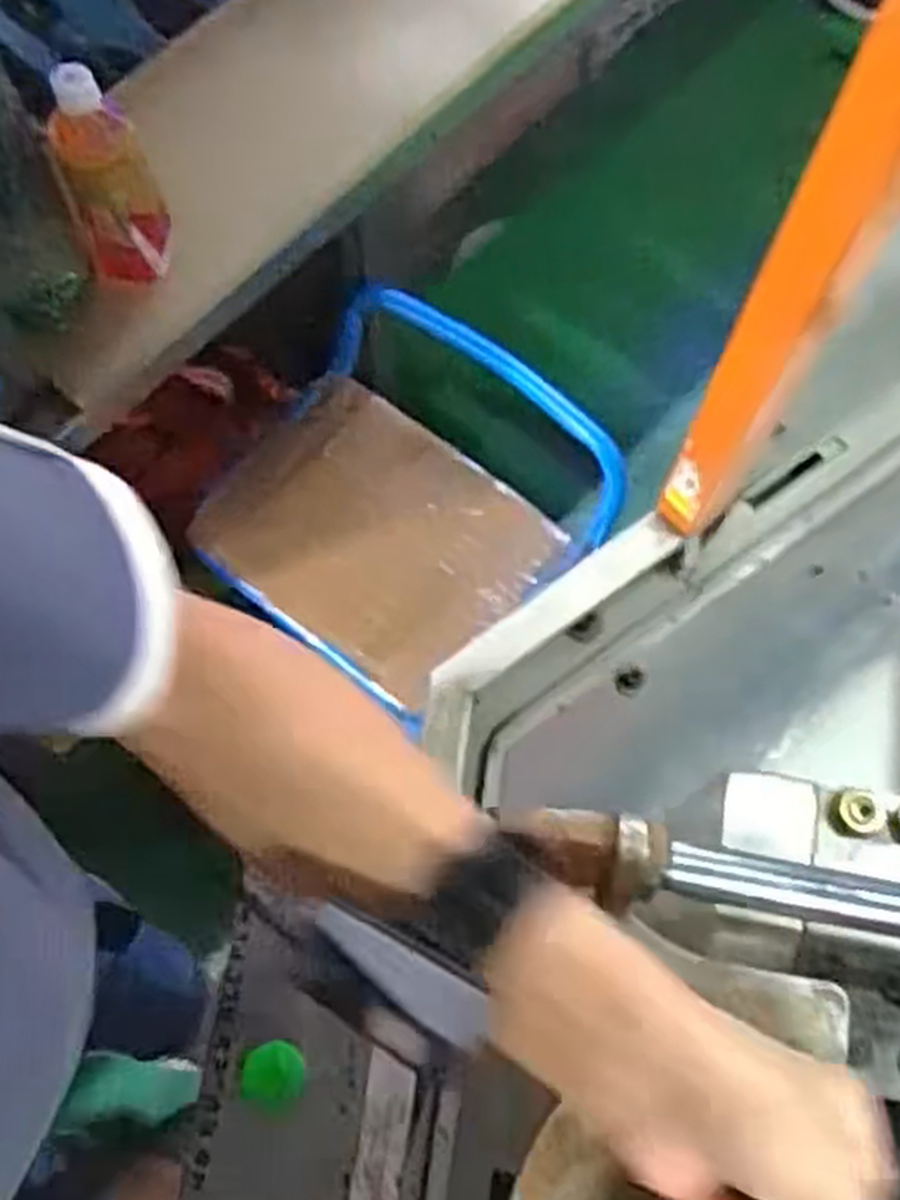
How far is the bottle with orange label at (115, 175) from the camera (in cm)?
83.3
